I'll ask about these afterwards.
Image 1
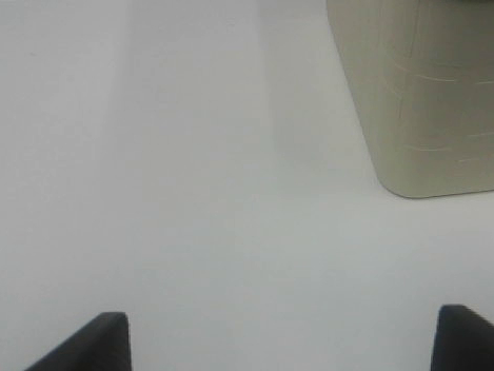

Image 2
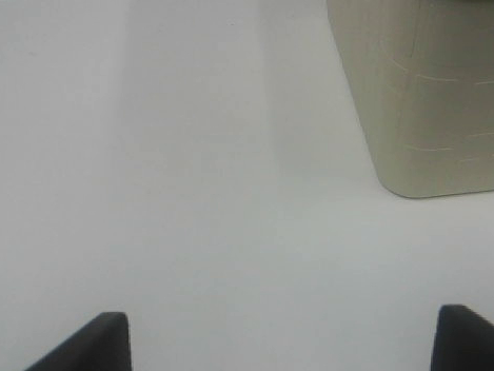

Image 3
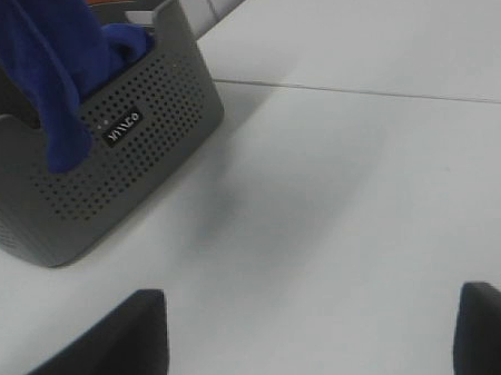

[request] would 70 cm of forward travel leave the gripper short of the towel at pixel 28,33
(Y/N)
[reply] N
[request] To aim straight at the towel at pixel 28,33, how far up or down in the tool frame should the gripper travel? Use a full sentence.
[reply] In the gripper's frame, the towel at pixel 28,33 sits relative to its pointing line, up or down, at 2.6 cm up.
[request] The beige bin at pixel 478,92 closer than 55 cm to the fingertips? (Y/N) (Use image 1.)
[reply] Y
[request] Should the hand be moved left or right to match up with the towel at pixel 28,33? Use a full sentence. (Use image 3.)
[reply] In the photo, the towel at pixel 28,33 is found to the left of the gripper.
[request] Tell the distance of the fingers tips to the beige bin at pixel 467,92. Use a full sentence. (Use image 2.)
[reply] Measured from the fingertips, the beige bin at pixel 467,92 is 27.6 cm away.
